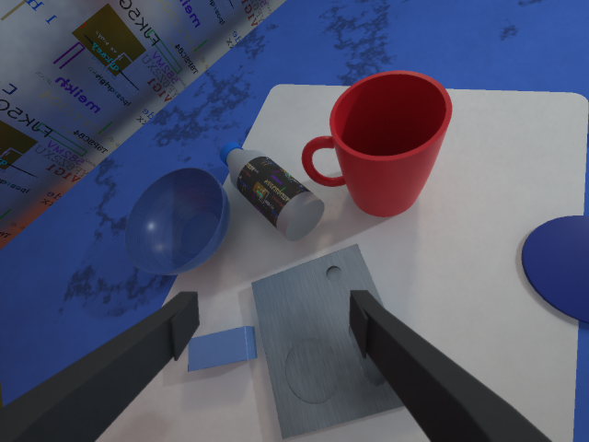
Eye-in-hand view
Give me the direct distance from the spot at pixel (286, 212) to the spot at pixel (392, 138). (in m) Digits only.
0.131
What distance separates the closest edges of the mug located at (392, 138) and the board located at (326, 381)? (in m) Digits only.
0.036
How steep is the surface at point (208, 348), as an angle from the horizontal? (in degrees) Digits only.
0
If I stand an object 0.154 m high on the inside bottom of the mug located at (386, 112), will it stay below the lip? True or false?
False.
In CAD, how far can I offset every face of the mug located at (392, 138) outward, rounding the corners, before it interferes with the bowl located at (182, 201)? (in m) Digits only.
0.091
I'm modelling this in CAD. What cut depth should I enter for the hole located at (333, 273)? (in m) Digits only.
0.008
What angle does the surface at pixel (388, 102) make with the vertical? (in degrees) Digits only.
1
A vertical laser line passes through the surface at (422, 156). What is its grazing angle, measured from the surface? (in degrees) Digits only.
0
